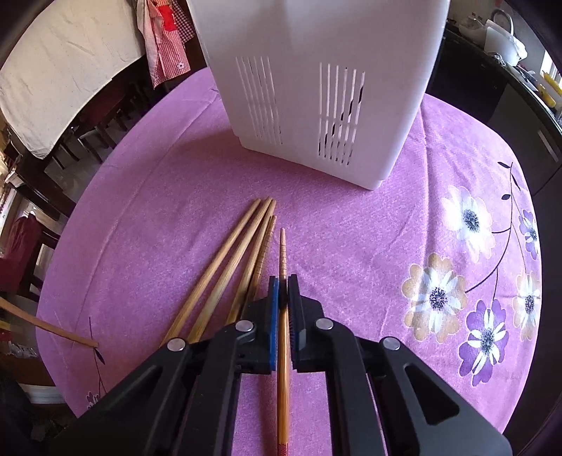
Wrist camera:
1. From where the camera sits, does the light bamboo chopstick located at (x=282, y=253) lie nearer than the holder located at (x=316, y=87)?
no
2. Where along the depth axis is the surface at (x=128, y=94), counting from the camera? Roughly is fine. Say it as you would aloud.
one hundred sixteen centimetres
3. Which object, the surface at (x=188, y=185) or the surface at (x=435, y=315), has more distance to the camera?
the surface at (x=188, y=185)
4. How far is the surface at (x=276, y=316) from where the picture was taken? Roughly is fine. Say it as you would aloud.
nine centimetres
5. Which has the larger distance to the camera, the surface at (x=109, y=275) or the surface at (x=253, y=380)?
the surface at (x=109, y=275)
